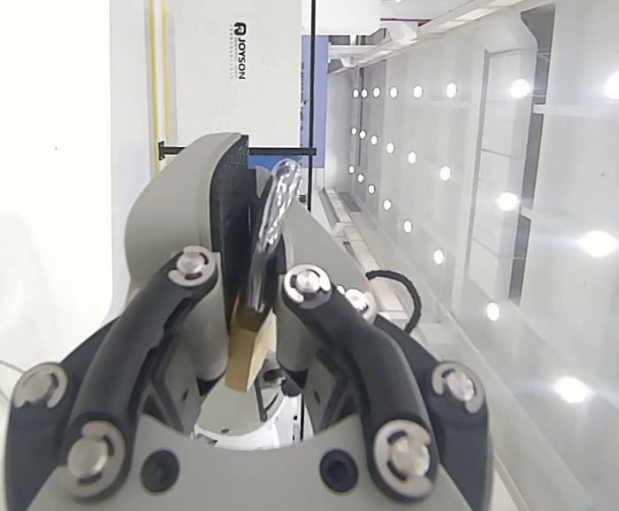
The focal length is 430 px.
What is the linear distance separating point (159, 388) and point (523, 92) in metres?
5.535

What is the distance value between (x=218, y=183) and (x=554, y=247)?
5248 millimetres

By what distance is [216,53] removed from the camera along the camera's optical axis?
2.651 metres

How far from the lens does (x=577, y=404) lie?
468.7 centimetres

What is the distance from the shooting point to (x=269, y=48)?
265.2 centimetres

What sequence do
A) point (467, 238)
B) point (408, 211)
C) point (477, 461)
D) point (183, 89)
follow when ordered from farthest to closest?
1. point (408, 211)
2. point (467, 238)
3. point (183, 89)
4. point (477, 461)

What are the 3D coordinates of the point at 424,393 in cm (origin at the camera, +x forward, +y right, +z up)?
(8.3, 2.0, -2.4)

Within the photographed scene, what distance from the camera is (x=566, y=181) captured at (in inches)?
173.92

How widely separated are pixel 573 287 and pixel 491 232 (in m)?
1.158

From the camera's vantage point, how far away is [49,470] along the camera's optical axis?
0.066m

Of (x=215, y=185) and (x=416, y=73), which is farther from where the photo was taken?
(x=416, y=73)

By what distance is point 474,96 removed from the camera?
5.336m

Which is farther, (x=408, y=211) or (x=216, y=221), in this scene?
(x=408, y=211)

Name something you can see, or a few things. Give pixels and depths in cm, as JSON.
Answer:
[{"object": "silver shackle", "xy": [276, 211], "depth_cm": 11.3}]

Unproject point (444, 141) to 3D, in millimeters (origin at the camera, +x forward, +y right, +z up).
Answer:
(5977, 1898, 1596)

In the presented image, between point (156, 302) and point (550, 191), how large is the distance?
5231 mm

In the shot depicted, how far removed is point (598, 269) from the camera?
13.928 feet

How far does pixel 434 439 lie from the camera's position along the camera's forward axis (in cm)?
7.9
